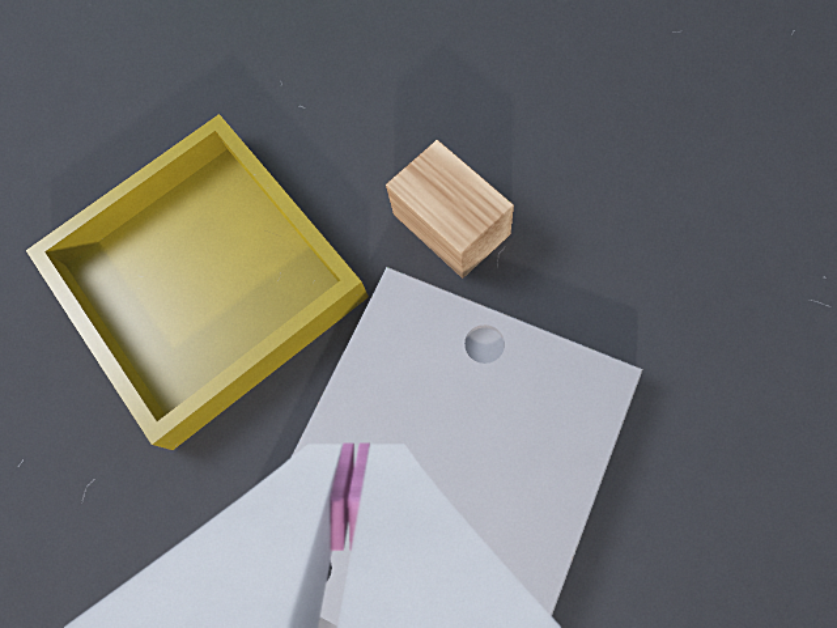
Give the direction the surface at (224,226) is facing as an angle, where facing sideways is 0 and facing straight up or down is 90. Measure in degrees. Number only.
90
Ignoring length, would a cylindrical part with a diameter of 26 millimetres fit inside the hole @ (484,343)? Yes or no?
No.
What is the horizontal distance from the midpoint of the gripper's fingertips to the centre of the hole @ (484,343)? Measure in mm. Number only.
59
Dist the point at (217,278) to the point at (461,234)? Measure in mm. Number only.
101
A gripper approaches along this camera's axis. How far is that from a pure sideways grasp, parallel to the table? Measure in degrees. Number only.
71
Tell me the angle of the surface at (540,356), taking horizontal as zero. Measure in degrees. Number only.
0
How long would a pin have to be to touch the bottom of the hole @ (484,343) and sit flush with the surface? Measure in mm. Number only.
4
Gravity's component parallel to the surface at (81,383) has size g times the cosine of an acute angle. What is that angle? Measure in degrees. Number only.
90
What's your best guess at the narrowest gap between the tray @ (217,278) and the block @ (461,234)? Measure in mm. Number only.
30
